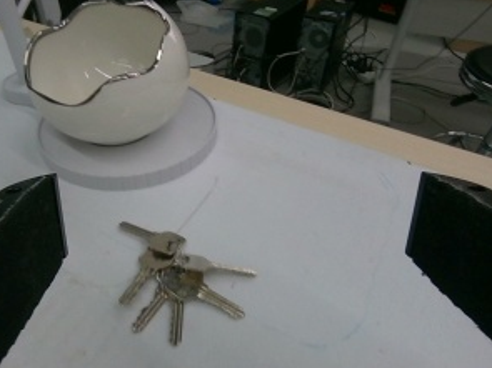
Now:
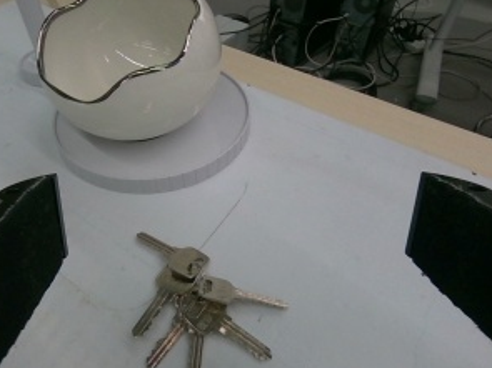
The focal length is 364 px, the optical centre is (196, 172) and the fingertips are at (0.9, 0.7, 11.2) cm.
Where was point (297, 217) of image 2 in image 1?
[263, 203]
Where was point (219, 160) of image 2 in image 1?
[190, 159]
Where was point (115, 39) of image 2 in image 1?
[94, 57]
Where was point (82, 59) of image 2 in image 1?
[65, 74]
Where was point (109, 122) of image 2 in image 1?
[90, 125]
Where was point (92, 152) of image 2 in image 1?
[75, 156]
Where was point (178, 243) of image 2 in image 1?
[157, 228]
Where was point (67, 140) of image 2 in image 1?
[51, 147]
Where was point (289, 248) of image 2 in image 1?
[257, 228]
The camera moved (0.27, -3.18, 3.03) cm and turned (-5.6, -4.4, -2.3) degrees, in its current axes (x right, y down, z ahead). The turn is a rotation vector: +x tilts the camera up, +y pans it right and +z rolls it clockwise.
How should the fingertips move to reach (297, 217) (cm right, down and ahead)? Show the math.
In image 1: (263, 203)
Lens distortion: small
Without the rotation = (263, 203) rotated by (5.6, 4.4, 2.3) degrees = (291, 171)
Disparity in y = 171 − 217 = -46 px
Pixels from centre = 171 − 172 = -1 px
Depth = (focal length × move down − pixels from centre × move ahead) ÷ disparity = (364 × (-3.18) − (-1) × 3.03) ÷ (-46) = (-1157.52 − (-3.03)) ÷ (-46) = -1154.49 ÷ (-46) = 25.1 cm
Right of the camera = (x − centre x) × depth ÷ focal length = (297 − 196) × 25.1 ÷ 364 = 7.0 cm
Down from the camera = (y − centre y) × depth ÷ focal length = (217 − 172) × 25.1 ÷ 364 = 3.1 cm
From the fingertips = (right, down, depth) − fingertips = (7.0, 3.1, 25.1) − (0.9, 0.7, 11.2) = (6.1, 2.4, 13.9) cm
Between the fingers? no
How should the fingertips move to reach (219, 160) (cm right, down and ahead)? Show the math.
In image 1: (190, 159)
Lens distortion: small
Without the rotation = (190, 159) rotated by (5.6, 4.4, 2.3) degrees = (219, 123)
Disparity in y = 123 − 160 = -37 px
Pixels from centre = 123 − 172 = -49 px
Depth = (focal length × move down − pixels from centre × move ahead) ÷ disparity = (364 × (-3.18) − (-49) × 3.03) ÷ (-37) = (-1157.52 − (-148.47)) ÷ (-37) = -1009.05 ÷ (-37) = 27.3 cm
Right of the camera = (x − centre x) × depth ÷ focal length = (219 − 196) × 27.3 ÷ 364 = 1.7 cm
Down from the camera = (y − centre y) × depth ÷ focal length = (160 − 172) × 27.3 ÷ 364 = -0.9 cm
From the fingertips = (right, down, depth) − fingertips = (1.7, -0.9, 27.3) − (0.9, 0.7, 11.2) = (0.8, -1.6, 16.1) cm
Between the fingers? no
